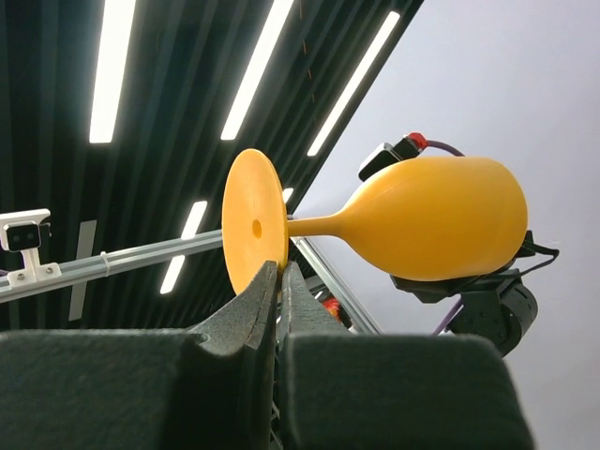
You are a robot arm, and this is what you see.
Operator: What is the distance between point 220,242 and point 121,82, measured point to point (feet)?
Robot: About 3.8 ft.
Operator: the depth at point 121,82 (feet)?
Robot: About 5.2 ft.
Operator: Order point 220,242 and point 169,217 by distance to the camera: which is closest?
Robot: Point 220,242 is in front.
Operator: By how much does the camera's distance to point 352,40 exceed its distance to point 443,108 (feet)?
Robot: Depth difference is 5.4 ft.
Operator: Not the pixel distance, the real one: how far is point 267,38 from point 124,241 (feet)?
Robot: About 4.9 ft.
